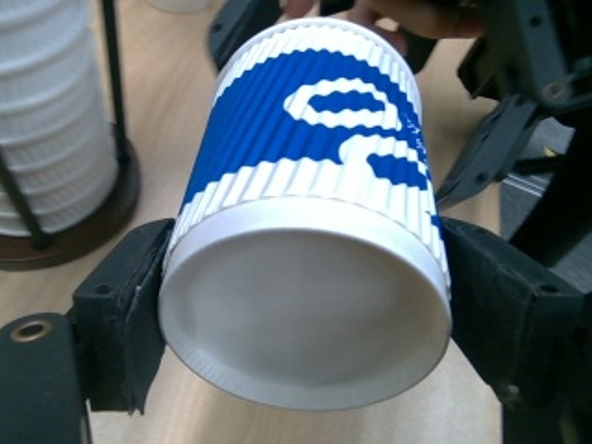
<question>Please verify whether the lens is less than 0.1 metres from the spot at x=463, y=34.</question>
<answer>no</answer>
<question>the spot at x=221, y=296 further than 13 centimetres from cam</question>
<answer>no</answer>
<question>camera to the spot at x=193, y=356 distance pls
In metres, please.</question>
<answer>around 0.082 metres</answer>
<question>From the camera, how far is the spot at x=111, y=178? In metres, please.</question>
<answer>around 0.205 metres</answer>
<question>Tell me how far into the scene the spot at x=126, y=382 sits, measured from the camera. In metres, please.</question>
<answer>around 0.065 metres</answer>
